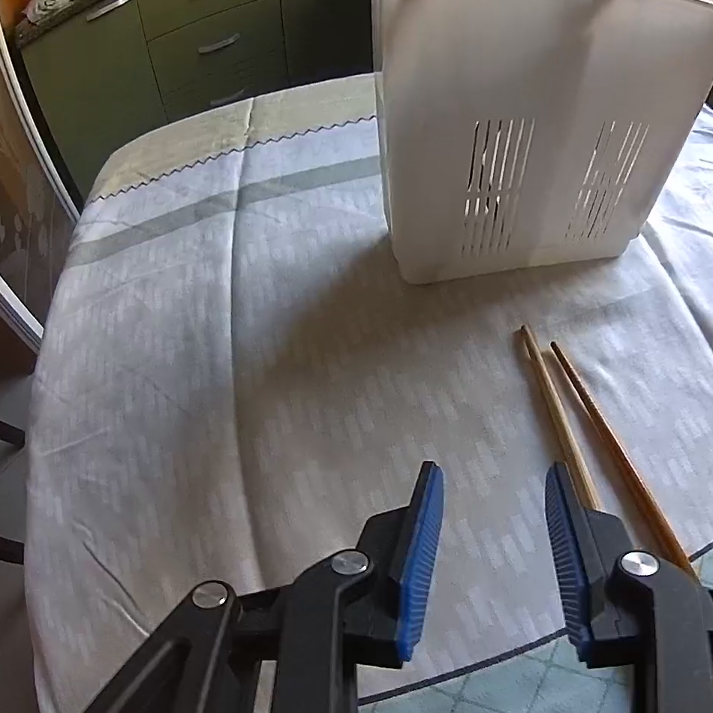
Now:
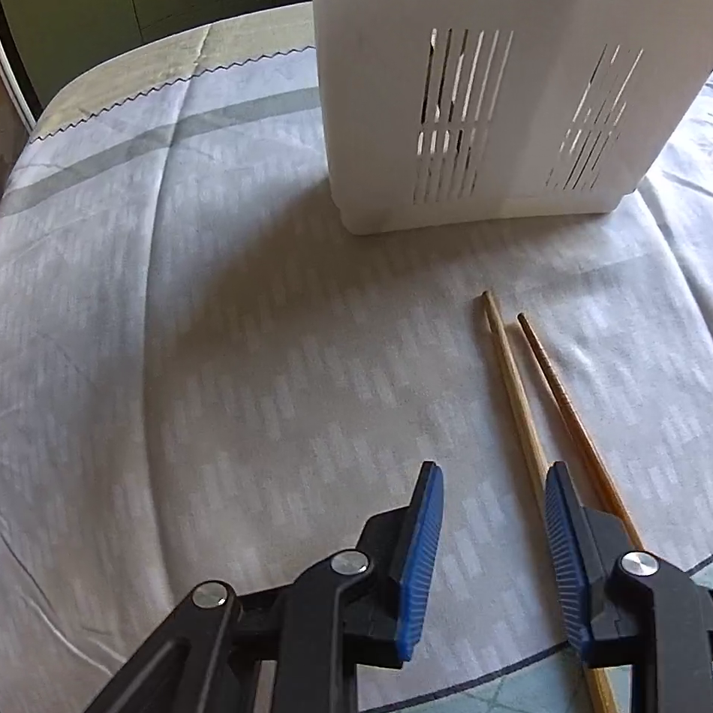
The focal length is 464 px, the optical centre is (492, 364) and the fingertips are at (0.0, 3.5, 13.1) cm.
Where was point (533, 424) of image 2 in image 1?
[569, 427]
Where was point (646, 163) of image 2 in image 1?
[646, 212]
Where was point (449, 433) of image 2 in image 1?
[502, 438]
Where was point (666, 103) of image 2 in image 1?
[657, 162]
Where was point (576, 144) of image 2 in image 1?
[587, 202]
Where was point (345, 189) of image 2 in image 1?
[404, 247]
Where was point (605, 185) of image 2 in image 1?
[614, 233]
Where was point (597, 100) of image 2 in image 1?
[601, 165]
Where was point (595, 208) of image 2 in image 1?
[607, 253]
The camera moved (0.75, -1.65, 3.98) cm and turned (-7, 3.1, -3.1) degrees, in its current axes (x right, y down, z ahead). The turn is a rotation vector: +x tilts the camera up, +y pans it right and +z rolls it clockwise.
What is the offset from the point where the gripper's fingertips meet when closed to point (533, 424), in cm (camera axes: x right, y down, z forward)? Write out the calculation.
Same point in image 1: (569, 427)
Lens distortion: small
With the camera's turn undone = (569, 427) rotated by (7, -3.1, 3.1) degrees = (541, 373)
Disparity in y = 373 - 424 = -51 px
Pixels from centre = 373 - 364 = 9 px
Depth = (focal length * move down - pixels from centre * move ahead) / disparity = (464 * (-1.65) - 9 * 3.98) / (-51) = (-765.6 - 35.82) / (-51) = -801.42 / (-51) = 15.7 cm
Right of the camera = (x - centre x) * depth / focal length = (533 - 492) * 15.7 / 464 = 1.4 cm
Down from the camera = (y - centre y) * depth / focal length = (424 - 364) * 15.7 / 464 = 2.0 cm
From the fingertips = (right, down, depth) - fingertips = (1.4, 2.0, 15.7) - (0.0, 3.5, 13.1) = (1.4, -1.5, 2.6) cm
Between the fingers? no
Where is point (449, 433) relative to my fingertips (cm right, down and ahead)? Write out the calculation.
Same point in image 1: (502, 438)
Lens distortion: small
With the camera's turn undone = (502, 438) rotated by (7, -3.1, 3.1) degrees = (474, 380)
Disparity in y = 380 - 433 = -53 px
Pixels from centre = 380 - 364 = 16 px
Depth = (focal length * move down - pixels from centre * move ahead) / disparity = (464 * (-1.65) - 16 * 3.98) / (-53) = (-765.6 - 63.68) / (-53) = -829.28 / (-53) = 15.6 cm
Right of the camera = (x - centre x) * depth / focal length = (449 - 492) * 15.6 / 464 = -1.4 cm
Down from the camera = (y - centre y) * depth / focal length = (433 - 364) * 15.6 / 464 = 2.3 cm
From the fingertips = (right, down, depth) - fingertips = (-1.4, 2.3, 15.6) - (0.0, 3.5, 13.1) = (-1.4, -1.2, 2.5) cm
Between the fingers? no
